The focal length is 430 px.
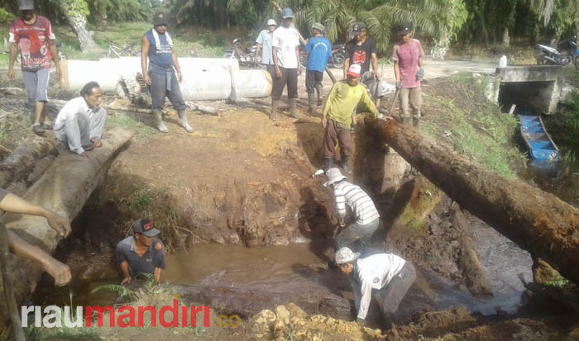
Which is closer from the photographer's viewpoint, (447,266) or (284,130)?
(447,266)

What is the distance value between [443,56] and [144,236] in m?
17.8

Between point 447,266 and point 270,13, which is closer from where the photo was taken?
point 447,266

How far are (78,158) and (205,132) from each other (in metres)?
2.78

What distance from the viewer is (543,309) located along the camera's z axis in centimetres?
510

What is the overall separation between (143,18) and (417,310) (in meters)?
35.6

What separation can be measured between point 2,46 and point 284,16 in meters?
13.6

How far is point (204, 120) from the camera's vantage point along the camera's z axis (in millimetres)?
8500

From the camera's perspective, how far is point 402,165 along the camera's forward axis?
786cm

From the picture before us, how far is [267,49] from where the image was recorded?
9.65 metres

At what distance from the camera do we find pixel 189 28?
29469 mm

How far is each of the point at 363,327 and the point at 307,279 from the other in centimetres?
159

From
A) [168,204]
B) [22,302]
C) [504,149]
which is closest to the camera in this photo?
[22,302]

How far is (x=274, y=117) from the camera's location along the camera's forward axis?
8438 millimetres

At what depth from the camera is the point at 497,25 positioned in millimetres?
22344

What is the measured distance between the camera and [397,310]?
4.98 metres

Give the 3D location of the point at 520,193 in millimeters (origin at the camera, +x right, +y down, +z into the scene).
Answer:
(2423, 243, 4500)

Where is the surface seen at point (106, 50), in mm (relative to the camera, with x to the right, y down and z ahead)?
(-7593, -4970, 17797)

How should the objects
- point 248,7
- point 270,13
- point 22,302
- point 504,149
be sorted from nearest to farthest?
point 22,302
point 504,149
point 270,13
point 248,7

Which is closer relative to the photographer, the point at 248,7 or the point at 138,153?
the point at 138,153

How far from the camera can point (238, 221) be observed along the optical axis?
21.1 feet

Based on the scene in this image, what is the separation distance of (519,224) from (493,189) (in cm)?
52

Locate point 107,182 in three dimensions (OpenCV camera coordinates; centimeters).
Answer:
(-267, 17, 628)
